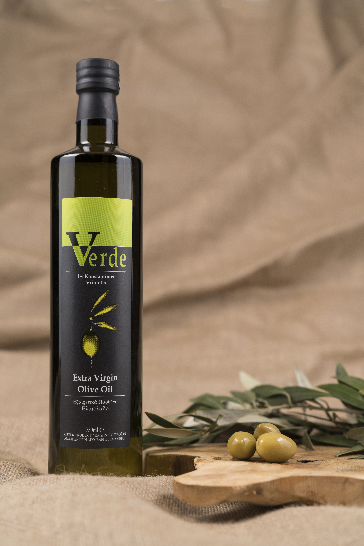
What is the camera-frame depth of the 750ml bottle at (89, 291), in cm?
64.4
